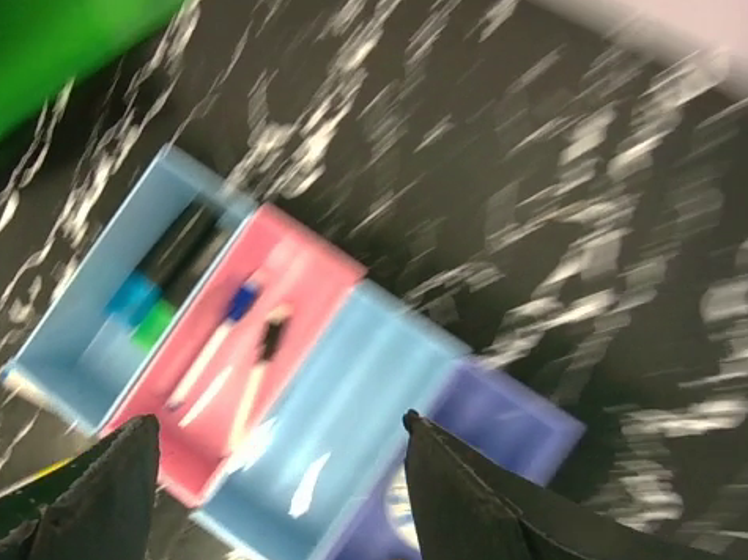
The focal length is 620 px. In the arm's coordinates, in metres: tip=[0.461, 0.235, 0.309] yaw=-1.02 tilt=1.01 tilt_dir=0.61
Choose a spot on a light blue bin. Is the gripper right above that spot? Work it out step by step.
Light blue bin: at (333, 434)
Spot straight below the gripper: (321, 435)
Gap right in the picture ≈ 0.009 m
Gap up in the picture ≈ 0.001 m
Picture right, in the arm's axes = (cos(yaw), sin(yaw)) = (cos(-1.02), sin(-1.02)) = (0.523, -0.852)
Picture up, in the arm's axes = (-sin(yaw), cos(yaw)) = (0.852, 0.523)
Move = gap right × picture right + gap up × picture up = 0.009 × (0.523, -0.852) + 0.001 × (0.852, 0.523) = (0.006, -0.007) m
New position = tip + move = (0.461, 0.235) + (0.006, -0.007) = (0.467, 0.228) m
Length of the move = √(0.006² + (-0.007)²) = 0.009 m
Lined up (within 0.02 m)? 0.009 < 0.02, so yes
